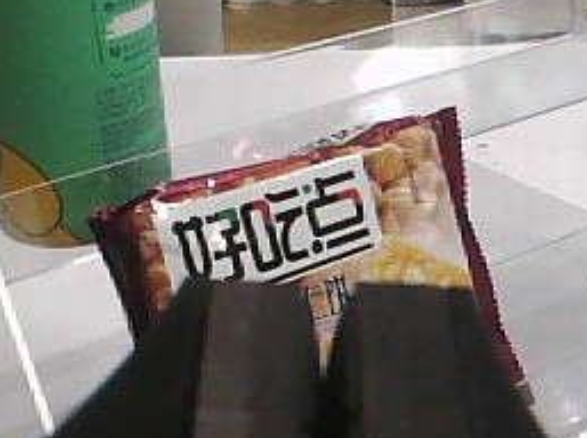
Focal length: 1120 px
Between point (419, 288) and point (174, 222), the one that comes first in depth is point (419, 288).
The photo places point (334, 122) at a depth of 420 mm.
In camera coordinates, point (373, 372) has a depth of 98 mm.
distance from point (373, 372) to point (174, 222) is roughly 262 mm
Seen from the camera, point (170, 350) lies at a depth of 101 mm.
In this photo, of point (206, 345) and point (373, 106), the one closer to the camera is point (206, 345).
